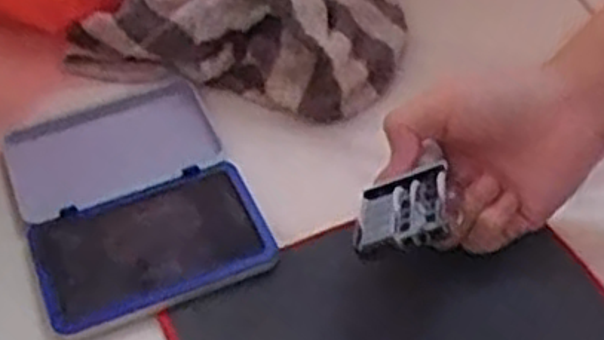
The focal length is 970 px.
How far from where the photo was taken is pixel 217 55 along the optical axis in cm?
61.4

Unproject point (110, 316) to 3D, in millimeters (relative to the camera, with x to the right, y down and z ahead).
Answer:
(-97, 74, 497)

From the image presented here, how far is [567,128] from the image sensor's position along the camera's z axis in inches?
18.77

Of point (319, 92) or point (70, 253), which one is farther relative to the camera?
point (319, 92)

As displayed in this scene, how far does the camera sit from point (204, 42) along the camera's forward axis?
2.003 ft

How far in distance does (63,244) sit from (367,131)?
7.91 inches

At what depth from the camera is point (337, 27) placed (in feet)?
1.98

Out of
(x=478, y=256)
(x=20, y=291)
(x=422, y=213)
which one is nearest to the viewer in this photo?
(x=422, y=213)

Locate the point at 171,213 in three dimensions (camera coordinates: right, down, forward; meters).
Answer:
(-0.073, 0.024, 0.544)

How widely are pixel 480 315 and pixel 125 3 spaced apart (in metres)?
0.32

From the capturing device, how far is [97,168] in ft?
1.92

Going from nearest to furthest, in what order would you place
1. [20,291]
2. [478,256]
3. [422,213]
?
[422,213] < [478,256] < [20,291]

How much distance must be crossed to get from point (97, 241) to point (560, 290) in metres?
0.24

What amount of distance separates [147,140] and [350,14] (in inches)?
5.93

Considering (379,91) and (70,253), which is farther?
(379,91)

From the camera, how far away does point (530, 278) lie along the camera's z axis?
19.52 inches

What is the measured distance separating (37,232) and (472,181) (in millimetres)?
239

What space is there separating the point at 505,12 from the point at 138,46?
0.29 m

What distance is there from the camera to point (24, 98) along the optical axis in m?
0.63

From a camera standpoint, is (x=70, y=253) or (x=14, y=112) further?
(x=14, y=112)

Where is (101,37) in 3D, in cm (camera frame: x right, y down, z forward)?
(-13.3, -8.8, 64.5)

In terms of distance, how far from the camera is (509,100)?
0.49m

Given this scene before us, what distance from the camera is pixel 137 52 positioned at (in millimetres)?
646
